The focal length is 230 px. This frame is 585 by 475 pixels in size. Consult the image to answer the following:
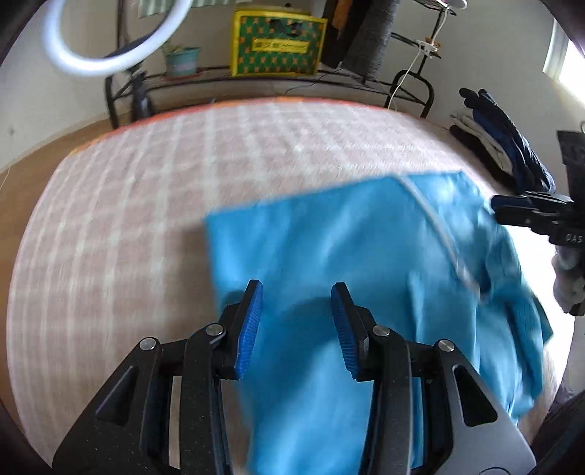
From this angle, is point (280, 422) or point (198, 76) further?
point (198, 76)

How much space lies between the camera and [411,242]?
14.1 centimetres

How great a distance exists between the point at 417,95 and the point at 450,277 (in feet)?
4.254

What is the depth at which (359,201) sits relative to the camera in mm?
160

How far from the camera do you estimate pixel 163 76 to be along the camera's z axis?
0.607 metres

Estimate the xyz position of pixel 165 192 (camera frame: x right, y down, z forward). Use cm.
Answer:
(-11.8, -3.5, 18.2)

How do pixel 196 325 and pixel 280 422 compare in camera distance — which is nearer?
pixel 280 422

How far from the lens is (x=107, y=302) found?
0.116m

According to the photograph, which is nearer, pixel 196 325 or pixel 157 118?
pixel 196 325

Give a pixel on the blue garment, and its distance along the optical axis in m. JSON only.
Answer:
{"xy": [329, 237], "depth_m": 0.140}

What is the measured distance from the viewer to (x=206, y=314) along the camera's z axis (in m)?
0.127

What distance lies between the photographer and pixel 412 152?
0.950 ft

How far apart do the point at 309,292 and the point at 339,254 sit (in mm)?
31

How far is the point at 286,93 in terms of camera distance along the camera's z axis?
1043 mm

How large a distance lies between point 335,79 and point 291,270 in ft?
3.428

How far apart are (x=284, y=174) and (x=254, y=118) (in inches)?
5.05

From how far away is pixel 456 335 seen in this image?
102 millimetres

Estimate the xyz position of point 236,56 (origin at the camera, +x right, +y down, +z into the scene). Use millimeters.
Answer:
(-199, -604, 588)

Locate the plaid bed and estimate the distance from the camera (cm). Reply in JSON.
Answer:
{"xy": [146, 175], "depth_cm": 19.4}
